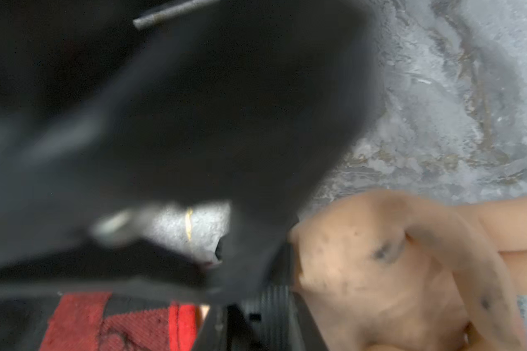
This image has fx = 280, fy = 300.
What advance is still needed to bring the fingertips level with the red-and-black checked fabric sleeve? About 1 cm.
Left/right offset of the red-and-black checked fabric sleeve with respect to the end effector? 8 cm to the left.
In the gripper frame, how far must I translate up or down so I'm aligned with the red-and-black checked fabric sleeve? 4 cm down.
